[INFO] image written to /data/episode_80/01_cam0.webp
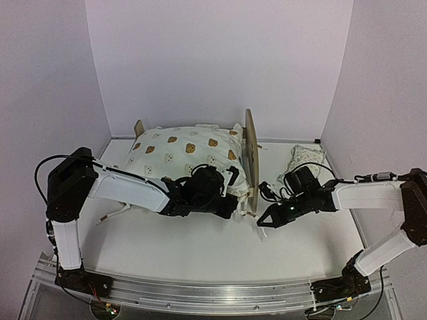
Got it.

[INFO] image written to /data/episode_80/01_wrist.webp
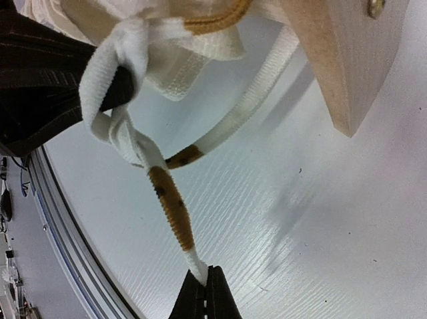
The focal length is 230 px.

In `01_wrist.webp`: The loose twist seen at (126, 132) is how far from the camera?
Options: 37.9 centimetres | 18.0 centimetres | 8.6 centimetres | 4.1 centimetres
8.6 centimetres
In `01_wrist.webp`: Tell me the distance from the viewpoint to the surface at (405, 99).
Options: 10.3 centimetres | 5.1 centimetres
10.3 centimetres
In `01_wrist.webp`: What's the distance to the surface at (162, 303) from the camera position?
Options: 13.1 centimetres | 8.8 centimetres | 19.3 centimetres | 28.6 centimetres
19.3 centimetres
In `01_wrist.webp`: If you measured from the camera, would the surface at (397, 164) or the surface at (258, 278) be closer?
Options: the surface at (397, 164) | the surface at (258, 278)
the surface at (397, 164)
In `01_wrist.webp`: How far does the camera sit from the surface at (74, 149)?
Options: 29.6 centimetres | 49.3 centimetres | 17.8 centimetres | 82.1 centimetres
29.6 centimetres
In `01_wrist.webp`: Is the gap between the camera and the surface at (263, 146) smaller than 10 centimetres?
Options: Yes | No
No
